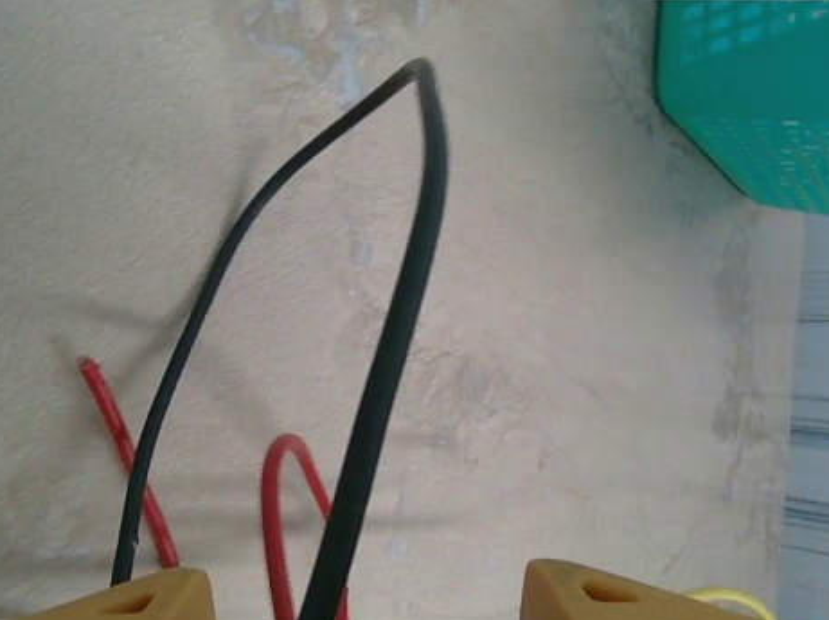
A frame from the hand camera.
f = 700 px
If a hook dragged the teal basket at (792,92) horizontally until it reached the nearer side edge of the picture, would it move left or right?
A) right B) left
A) right
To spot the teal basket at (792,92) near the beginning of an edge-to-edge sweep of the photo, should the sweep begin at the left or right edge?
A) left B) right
B) right
